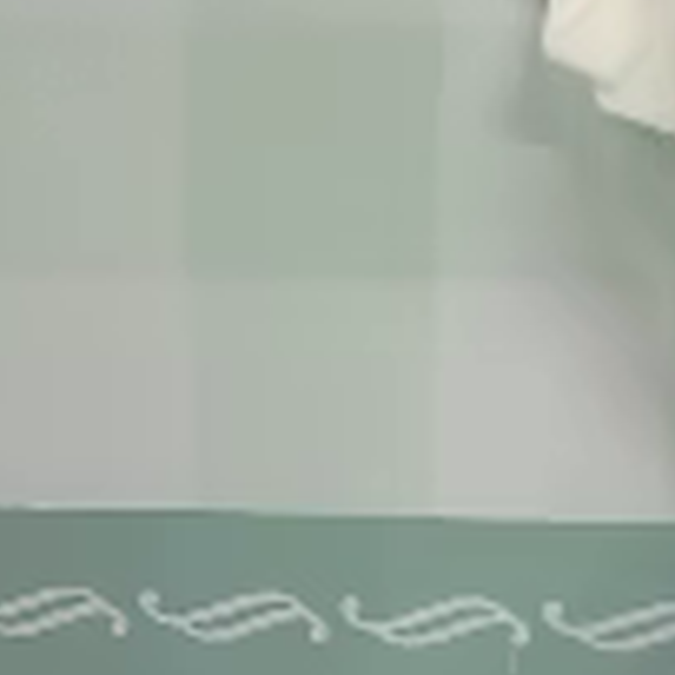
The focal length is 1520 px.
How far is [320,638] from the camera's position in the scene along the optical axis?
0.283m

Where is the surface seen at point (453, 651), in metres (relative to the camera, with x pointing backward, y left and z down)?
(-0.283, -0.022, 0.059)

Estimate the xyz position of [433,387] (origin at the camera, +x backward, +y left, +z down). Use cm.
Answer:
(-27.4, -1.7, 0.9)

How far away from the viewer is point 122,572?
28.3 centimetres

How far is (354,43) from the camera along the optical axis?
26.3cm

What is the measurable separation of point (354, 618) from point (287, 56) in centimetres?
10.2

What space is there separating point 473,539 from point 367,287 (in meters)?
0.051

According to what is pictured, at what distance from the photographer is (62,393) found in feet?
0.908

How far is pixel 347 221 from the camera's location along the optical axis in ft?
0.883

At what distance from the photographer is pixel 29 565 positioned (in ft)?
0.927

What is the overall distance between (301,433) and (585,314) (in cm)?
5.5

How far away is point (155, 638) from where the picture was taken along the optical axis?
0.285 meters

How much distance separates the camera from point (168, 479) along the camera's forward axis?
27.9cm

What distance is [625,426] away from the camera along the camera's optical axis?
0.274 meters

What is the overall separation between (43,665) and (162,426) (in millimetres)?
53

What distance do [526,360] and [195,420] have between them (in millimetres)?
61

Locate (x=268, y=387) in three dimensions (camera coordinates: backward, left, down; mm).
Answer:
(-275, 13, 9)
